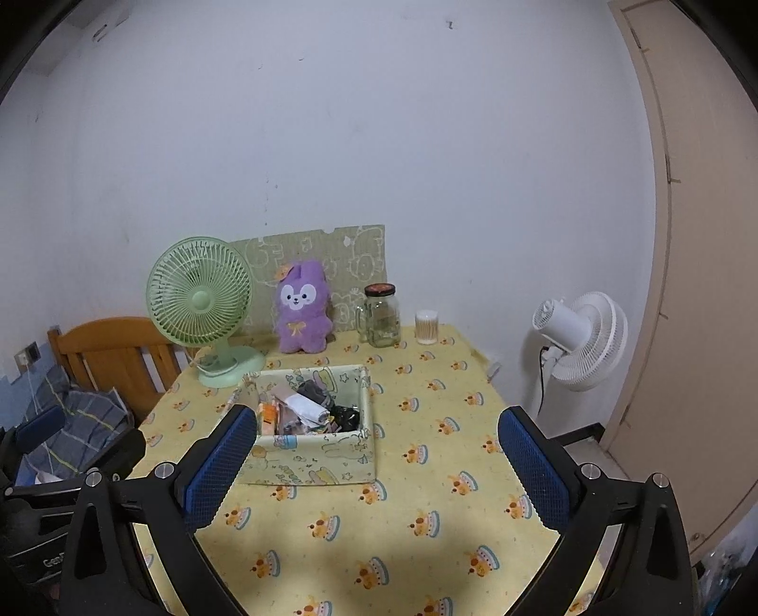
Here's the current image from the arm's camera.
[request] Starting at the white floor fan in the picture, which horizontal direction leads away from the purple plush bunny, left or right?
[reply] Right.
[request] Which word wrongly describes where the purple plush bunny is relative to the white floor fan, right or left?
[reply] Right.
